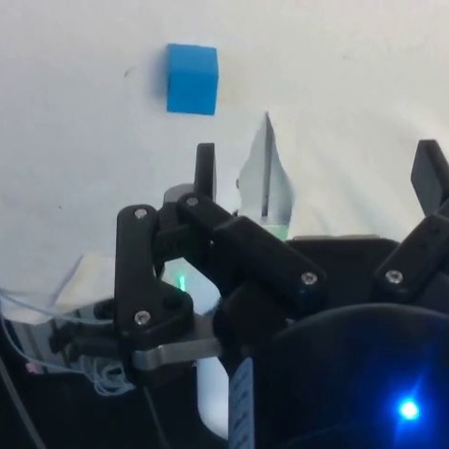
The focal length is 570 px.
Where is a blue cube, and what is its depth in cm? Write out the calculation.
Pixel: (192, 89)
Edges: (192, 112), (193, 45)
Size in pixels = sqrt((193 - 192)**2 + (112 - 45)**2) = 67 px
True size ~ 6.7 cm
Depth = focal length * true size / size in pixels = 570 * 6.7 / 67 = 57.0 cm
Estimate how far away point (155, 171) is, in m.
0.69
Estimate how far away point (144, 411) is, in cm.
98.9
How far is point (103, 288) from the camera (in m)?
0.81
